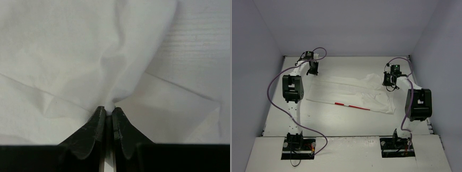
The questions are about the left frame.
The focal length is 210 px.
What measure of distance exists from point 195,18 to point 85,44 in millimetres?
96

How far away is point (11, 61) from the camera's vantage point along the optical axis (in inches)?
7.90

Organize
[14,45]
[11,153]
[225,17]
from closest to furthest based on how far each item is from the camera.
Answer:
[11,153], [225,17], [14,45]

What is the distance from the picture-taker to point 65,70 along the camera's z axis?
20.0 centimetres

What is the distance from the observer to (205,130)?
0.193m

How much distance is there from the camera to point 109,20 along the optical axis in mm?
182

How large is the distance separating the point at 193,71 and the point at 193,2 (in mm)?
57

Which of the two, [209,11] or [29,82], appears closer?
[209,11]

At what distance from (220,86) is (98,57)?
0.110 metres

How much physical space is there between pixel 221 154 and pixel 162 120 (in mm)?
167

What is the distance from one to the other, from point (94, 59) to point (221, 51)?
10.9cm

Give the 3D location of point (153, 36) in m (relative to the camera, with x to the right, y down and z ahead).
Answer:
(0.033, -0.042, 0.180)

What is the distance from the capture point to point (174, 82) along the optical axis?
18.6cm

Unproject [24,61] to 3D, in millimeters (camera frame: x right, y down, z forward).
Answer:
(-88, -24, 200)

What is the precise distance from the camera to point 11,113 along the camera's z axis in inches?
8.56

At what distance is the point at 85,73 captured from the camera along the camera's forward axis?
198mm

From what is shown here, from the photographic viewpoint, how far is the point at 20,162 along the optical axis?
0.032 metres

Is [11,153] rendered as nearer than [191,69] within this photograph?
Yes

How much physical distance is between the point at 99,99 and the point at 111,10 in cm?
8.3

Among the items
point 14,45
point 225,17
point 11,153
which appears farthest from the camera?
point 14,45

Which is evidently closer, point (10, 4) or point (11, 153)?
point (11, 153)

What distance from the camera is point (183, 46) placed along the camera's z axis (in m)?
0.178

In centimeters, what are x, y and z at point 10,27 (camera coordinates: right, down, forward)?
(-9.8, -5.4, 19.0)
